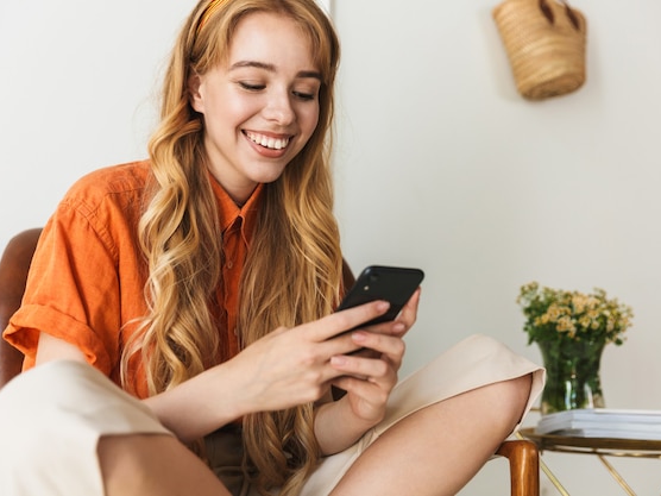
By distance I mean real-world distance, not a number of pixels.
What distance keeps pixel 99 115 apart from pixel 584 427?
1191mm

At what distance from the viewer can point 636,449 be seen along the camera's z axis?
1.64m

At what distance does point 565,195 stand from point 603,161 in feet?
0.52

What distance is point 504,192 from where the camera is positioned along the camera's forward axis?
239cm

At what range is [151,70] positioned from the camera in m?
2.00

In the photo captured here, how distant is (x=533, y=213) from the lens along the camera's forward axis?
7.95 feet

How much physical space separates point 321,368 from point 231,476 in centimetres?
37

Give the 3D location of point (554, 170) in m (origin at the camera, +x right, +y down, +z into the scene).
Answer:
(0.61, -0.21, 2.45)

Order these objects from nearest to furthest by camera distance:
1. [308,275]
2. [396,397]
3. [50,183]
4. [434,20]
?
[396,397] → [308,275] → [50,183] → [434,20]

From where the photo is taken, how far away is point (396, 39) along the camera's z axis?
227 centimetres

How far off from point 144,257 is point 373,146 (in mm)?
950

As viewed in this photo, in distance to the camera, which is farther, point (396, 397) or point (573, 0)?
point (573, 0)

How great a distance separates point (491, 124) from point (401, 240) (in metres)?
0.42

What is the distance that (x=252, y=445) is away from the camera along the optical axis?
1.40 metres

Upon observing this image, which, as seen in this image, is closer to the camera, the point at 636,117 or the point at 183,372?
the point at 183,372

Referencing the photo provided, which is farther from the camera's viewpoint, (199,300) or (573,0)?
(573,0)

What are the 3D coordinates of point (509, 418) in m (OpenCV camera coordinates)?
(0.24, 0.23, 1.21)

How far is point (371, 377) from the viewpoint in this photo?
46.1 inches

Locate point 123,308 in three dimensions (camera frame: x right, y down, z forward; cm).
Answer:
(-32, 9, 138)

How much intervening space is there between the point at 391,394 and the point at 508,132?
124 cm

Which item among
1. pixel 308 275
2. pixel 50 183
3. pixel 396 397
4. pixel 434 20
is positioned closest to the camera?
pixel 396 397

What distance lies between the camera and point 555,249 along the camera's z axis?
2.44 meters

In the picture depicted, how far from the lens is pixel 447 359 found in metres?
1.28
